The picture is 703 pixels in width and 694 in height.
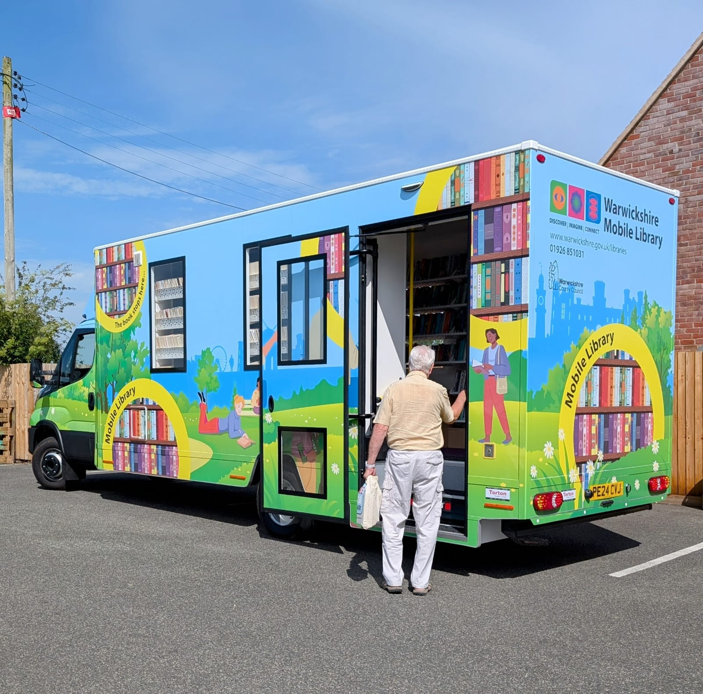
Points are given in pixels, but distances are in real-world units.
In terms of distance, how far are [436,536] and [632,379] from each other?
1987 millimetres

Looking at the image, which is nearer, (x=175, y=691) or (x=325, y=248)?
(x=175, y=691)

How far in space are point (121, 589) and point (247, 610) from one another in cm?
104

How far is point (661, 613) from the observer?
16.3 ft

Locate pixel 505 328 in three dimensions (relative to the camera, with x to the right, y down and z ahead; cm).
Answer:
(102, -12, 539)

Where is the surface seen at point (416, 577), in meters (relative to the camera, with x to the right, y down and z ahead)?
(0.43, 1.54, 5.46)

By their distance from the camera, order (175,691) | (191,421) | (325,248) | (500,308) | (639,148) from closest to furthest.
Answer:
(175,691) < (500,308) < (325,248) < (191,421) < (639,148)

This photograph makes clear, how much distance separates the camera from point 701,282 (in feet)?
36.0

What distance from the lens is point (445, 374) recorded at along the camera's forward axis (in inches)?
324

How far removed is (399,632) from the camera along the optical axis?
4629mm

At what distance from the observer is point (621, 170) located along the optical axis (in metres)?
12.1

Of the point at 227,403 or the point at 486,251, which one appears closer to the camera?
the point at 486,251

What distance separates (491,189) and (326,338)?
1.88 m

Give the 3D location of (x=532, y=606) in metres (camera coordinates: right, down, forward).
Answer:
(1.13, 1.62, 5.12)

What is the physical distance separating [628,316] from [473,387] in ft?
4.74

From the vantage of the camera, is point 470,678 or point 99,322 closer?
point 470,678

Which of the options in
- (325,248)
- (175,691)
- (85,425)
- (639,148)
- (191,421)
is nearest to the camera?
(175,691)

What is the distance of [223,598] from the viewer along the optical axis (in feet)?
17.4

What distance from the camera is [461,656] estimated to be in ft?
13.8

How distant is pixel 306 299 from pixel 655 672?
3.92 metres

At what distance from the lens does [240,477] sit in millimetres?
7402

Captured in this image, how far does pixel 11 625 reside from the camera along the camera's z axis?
475 centimetres

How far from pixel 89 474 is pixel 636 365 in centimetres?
942
